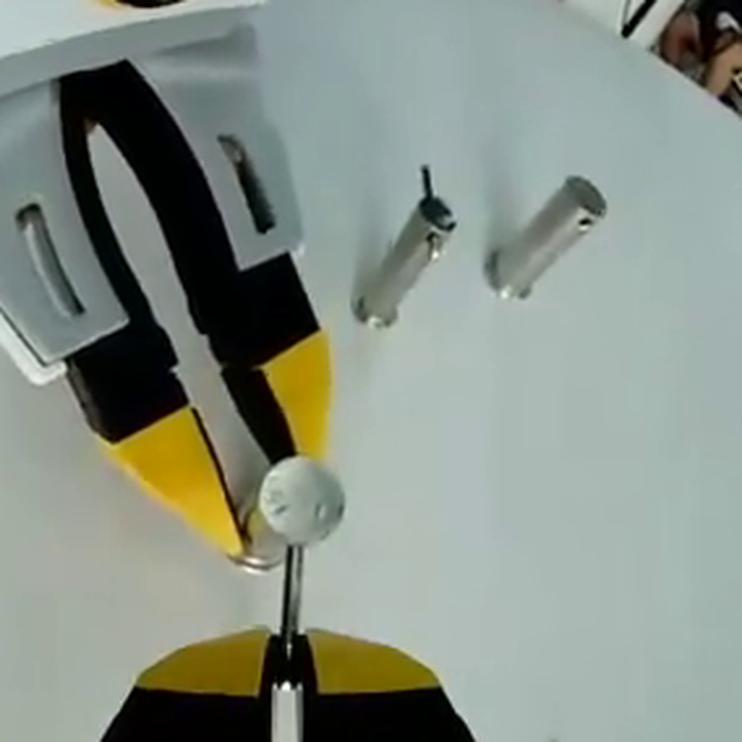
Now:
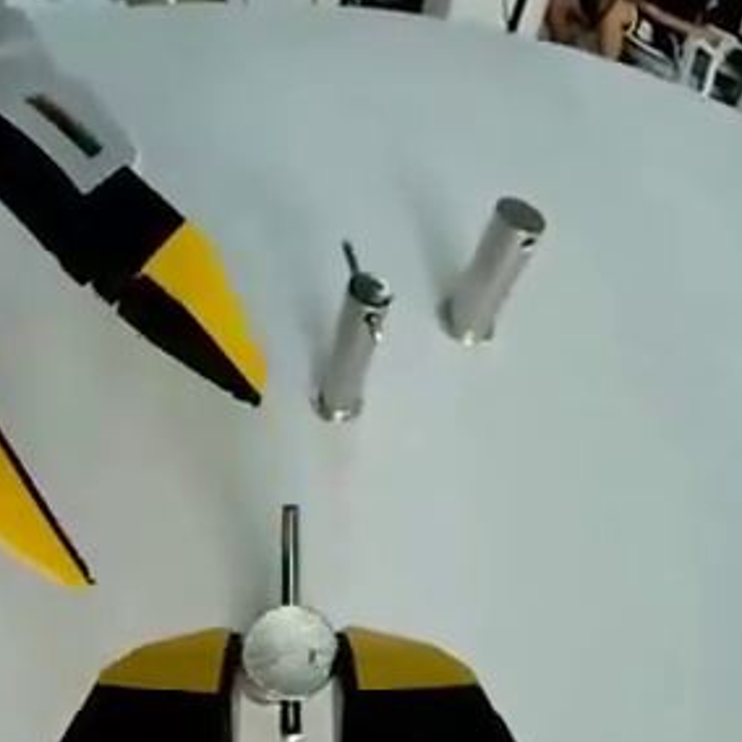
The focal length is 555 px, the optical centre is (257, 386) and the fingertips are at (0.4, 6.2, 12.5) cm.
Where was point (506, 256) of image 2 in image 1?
[562, 228]
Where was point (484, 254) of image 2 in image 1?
[543, 220]
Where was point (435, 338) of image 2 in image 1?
[476, 281]
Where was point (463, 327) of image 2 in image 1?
[504, 281]
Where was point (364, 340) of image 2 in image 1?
[419, 257]
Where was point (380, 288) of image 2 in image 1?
[447, 214]
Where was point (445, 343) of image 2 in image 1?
[483, 289]
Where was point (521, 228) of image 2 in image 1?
[583, 207]
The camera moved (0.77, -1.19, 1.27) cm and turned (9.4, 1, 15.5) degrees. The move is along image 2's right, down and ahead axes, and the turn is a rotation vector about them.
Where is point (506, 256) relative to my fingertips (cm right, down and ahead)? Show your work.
Match in image 1: (562, 228)
Lens distortion: too large to triangulate
Depth by eye: about 18.0 cm
Right of the camera: about 8.9 cm
Down from the camera: about -4.6 cm
Offset = (right, down, depth) - fingertips = (8.9, -4.6, 18.0) - (0.4, 6.2, 12.5) = (8.5, -10.8, 5.5) cm
Between the fingers? no
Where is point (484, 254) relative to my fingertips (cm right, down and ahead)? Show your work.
Match in image 1: (543, 220)
Lens distortion: too large to triangulate
Depth by eye: about 18.8 cm
Right of the camera: about 8.3 cm
Down from the camera: about -4.8 cm
Offset = (right, down, depth) - fingertips = (8.3, -4.8, 18.8) - (0.4, 6.2, 12.5) = (7.9, -11.0, 6.3) cm
Between the fingers? no
